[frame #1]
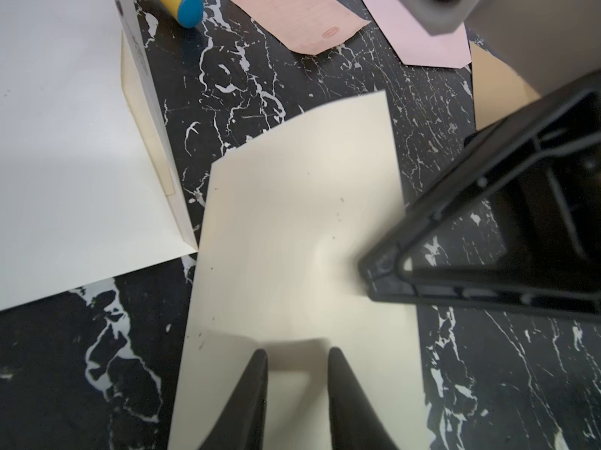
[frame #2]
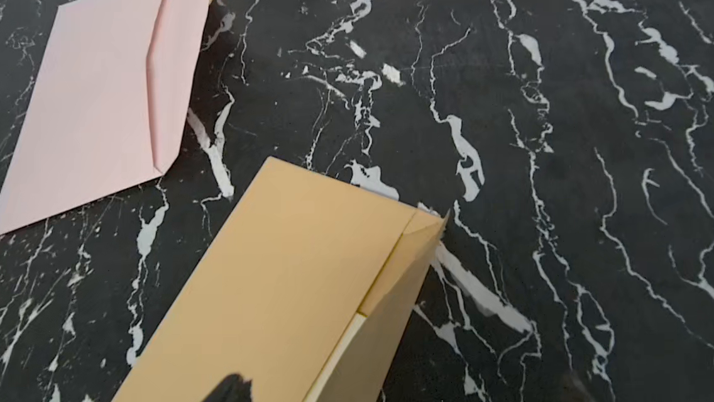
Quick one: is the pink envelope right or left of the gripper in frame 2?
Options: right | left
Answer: left
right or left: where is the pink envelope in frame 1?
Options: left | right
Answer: right
